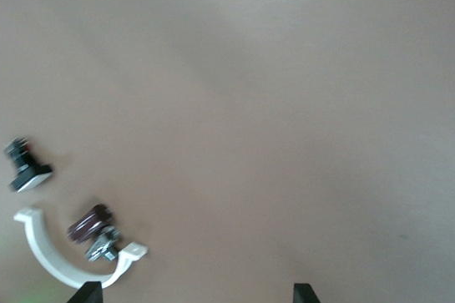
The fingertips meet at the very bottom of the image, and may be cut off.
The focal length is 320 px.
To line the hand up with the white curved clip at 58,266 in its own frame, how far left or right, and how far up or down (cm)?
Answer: Left: 22.6 cm / down: 9.6 cm
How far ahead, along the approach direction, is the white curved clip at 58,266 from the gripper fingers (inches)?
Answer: 12.0 in
